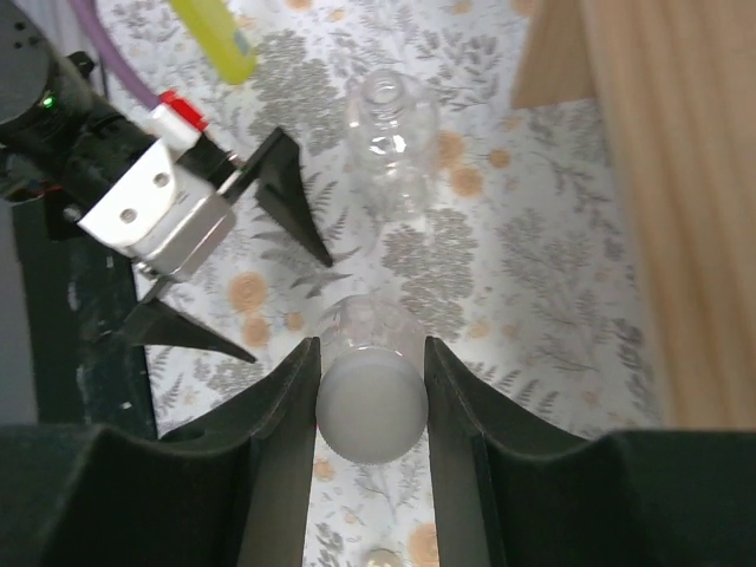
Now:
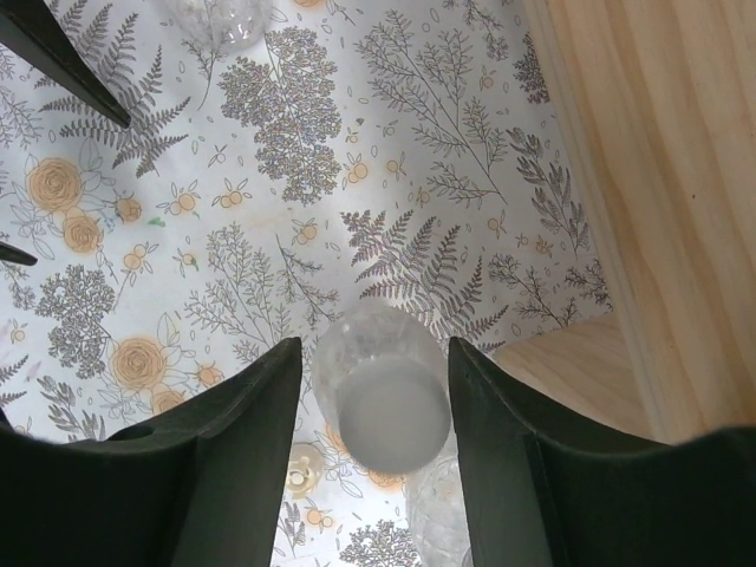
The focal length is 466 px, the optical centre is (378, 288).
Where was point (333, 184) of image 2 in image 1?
[458, 336]
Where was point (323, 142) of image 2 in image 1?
[455, 300]
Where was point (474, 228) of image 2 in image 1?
[571, 397]
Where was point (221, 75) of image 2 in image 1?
[386, 234]
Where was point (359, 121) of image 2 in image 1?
[488, 289]
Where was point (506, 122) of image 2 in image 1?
[613, 312]
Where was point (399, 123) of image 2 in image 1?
[521, 297]
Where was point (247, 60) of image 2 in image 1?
[408, 227]
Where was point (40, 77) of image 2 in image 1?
[260, 214]
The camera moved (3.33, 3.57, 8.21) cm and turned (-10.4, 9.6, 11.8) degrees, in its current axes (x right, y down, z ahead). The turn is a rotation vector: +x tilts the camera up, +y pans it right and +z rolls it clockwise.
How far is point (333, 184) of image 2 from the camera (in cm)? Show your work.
Match in image 1: (458, 336)
Lens distortion: small
With the camera's turn undone = (458, 336) rotated by (10.4, -9.6, -11.8) degrees = (379, 242)
Shift in y = 242 - 184 = 58 px
Pixels from centre = 242 - 288 = -46 px
Depth = (focal length * move down - pixels from centre * move ahead) / shift = (466 * 3.57 - (-46) * 8.21) / 58 = (1663.62 - (-377.66)) / 58 = 2041.28 / 58 = 35.2 cm
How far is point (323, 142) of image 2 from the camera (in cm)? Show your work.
Match in image 1: (455, 300)
Lens distortion: small
With the camera's turn undone = (455, 300) rotated by (10.4, -9.6, -11.8) degrees = (369, 208)
Shift in y = 208 - 142 = 66 px
Pixels from centre = 208 - 288 = -80 px
Depth = (focal length * move down - pixels from centre * move ahead) / shift = (466 * 3.57 - (-80) * 8.21) / 66 = (1663.62 - (-656.8)) / 66 = 2320.42 / 66 = 35.2 cm
